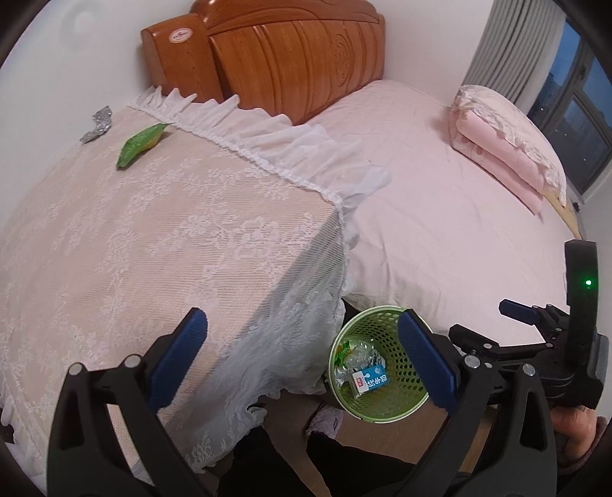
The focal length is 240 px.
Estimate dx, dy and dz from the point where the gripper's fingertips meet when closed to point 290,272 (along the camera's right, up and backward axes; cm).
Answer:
(-1.0, 1.4, -8.0)

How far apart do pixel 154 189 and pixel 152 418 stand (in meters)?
0.28

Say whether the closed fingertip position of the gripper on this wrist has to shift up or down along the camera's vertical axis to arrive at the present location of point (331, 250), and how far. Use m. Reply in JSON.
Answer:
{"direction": "up", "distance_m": 0.033}

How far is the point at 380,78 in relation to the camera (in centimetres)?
127.2

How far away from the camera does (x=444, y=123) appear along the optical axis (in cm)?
103.5

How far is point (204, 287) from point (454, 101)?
1.65m

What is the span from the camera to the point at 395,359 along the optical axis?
60.7cm

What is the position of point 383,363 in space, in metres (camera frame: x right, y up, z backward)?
(0.248, -0.346, -0.628)

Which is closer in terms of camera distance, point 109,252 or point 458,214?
point 109,252

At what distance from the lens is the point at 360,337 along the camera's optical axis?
0.69 m

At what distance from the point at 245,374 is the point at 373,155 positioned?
0.78 metres

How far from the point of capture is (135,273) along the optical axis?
19.5 centimetres

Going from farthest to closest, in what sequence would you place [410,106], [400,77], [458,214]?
[400,77] > [410,106] > [458,214]

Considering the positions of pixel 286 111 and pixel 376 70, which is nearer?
pixel 286 111

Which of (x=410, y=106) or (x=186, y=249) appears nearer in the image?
(x=186, y=249)

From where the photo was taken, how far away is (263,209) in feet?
0.78

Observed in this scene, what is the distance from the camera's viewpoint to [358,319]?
47.4 cm

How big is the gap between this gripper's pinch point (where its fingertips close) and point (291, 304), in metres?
0.13

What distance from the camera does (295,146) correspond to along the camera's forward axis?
0.869 ft

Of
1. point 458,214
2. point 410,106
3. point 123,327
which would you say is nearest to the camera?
point 123,327

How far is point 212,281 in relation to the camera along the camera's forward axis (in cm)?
19.7

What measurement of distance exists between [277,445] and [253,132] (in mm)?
1063

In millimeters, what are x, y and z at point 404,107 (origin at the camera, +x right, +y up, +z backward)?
(565, 781, -1041)

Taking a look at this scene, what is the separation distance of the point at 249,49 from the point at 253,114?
35.6cm

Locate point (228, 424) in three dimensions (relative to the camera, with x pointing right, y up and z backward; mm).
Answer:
(-172, -413, -421)

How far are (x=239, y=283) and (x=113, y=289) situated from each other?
0.14 m

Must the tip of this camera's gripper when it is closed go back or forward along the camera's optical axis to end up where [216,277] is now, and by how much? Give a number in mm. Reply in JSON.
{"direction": "forward", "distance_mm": 68}
